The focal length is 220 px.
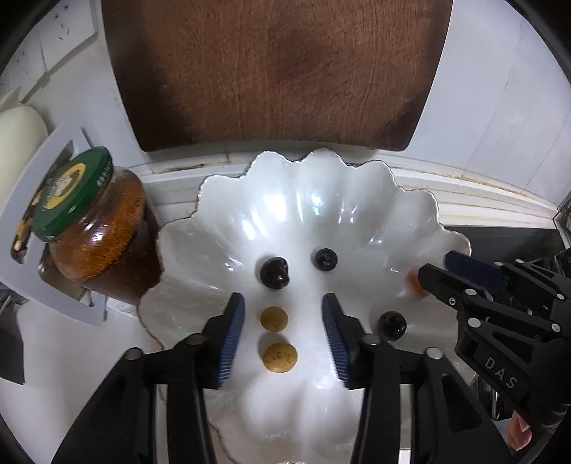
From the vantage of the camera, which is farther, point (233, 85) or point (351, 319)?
point (233, 85)

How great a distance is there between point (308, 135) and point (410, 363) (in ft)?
0.595

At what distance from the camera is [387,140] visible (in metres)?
0.173

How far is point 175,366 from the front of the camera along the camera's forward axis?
0.197ft

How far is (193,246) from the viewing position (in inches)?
6.87

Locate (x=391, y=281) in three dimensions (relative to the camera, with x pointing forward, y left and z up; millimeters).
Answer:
(205, -112, -40)

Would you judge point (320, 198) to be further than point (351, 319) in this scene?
Yes

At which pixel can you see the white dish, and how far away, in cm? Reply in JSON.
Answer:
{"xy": [228, 200], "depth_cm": 19.6}

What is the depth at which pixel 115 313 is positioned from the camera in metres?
0.187

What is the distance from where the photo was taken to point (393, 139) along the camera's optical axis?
171mm

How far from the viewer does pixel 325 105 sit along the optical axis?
149mm

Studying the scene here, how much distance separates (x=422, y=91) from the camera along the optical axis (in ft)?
0.407

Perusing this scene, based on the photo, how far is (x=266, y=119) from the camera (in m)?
0.161

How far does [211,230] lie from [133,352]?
13.5 centimetres

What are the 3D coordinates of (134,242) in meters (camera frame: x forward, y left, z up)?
(0.130, 0.106, 0.000)

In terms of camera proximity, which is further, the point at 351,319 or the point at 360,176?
the point at 360,176

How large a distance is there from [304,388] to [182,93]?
0.261 m

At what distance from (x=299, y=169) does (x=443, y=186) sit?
219 millimetres
